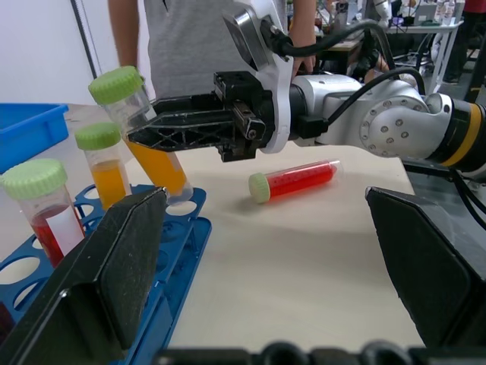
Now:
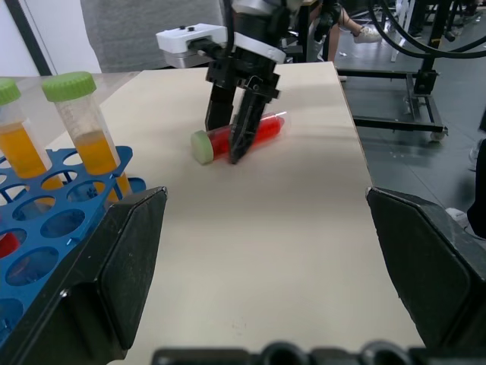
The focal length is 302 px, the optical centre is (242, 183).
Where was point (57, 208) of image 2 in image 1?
hidden
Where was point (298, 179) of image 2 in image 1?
[351, 227]
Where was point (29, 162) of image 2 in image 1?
[113, 194]
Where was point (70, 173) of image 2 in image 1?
hidden
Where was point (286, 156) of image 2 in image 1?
[338, 203]
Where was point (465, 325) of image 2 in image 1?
on the gripper
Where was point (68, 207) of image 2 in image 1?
hidden
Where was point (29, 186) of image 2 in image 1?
hidden
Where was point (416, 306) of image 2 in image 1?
on the gripper
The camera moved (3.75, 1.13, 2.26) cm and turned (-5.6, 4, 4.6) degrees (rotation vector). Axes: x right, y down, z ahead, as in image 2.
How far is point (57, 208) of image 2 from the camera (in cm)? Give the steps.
In image 1: hidden, so can't triangulate
Depth by eye: about 21.3 cm
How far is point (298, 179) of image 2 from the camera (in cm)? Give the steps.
In image 1: (351, 227)
Lens distortion: small
With the camera's turn undone = (351, 227) rotated by (5.6, -4, -4.6) degrees = (329, 189)
Parallax in x = 329 - 298 = 31 px
Pixels from centre = 329 - 242 = 87 px
Depth = (focal length * move right - pixels from centre * move ahead) / parallax = (302 * 3.75 - 87 * 2.26) / 31 = (1132.5 - 196.62) / 31 = 935.88 / 31 = 30.2 cm
